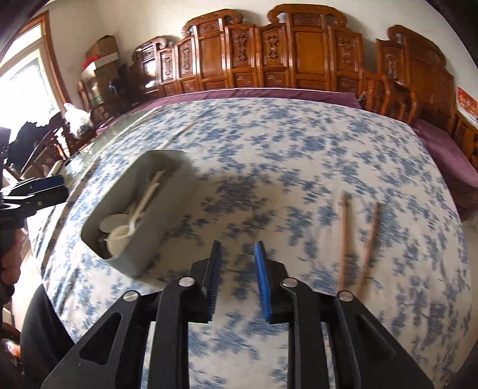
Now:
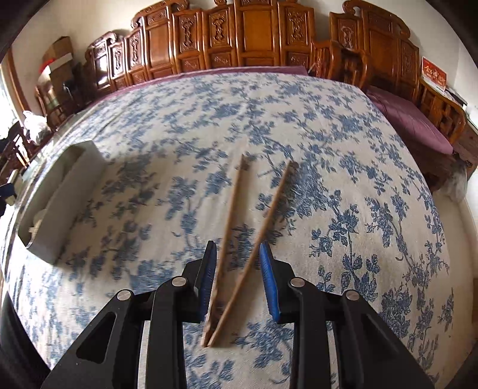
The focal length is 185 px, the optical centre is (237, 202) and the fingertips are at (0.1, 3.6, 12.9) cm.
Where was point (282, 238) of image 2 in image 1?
[376, 262]
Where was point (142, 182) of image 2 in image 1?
[253, 206]
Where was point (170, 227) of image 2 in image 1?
[296, 253]
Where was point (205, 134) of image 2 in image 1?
[304, 166]
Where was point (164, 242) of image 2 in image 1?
[292, 265]
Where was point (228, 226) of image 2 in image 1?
[343, 253]
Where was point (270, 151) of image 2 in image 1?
[360, 191]
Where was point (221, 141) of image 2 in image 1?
[321, 176]
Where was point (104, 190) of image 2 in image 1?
[205, 207]
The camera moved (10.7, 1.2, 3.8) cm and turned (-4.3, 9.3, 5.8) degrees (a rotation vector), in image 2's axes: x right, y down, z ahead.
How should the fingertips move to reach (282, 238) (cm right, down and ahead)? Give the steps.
Same point in image 1: (376, 262)
Lens distortion: too large to triangulate
Depth by eye: about 16.0 cm
Right of the camera = (x - centre x) * depth / focal length = (282 - 237) * 16.0 / 185 = 3.9 cm
Down from the camera = (y - centre y) * depth / focal length = (238 - 202) * 16.0 / 185 = 3.1 cm
Offset = (right, down, depth) - fingertips = (3.9, 3.1, 16.0) - (0.1, 3.6, 12.9) = (3.8, -0.5, 3.1) cm
Between the fingers? no
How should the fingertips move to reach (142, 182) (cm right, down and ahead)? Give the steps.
Same point in image 1: (253, 206)
Lens distortion: too large to triangulate
Depth by eye: about 22.1 cm
Right of the camera: about -12.7 cm
Down from the camera: about -2.6 cm
Offset = (right, down, depth) - fingertips = (-12.7, -2.6, 22.1) - (0.1, 3.6, 12.9) = (-12.8, -6.2, 9.2) cm
Between the fingers? no
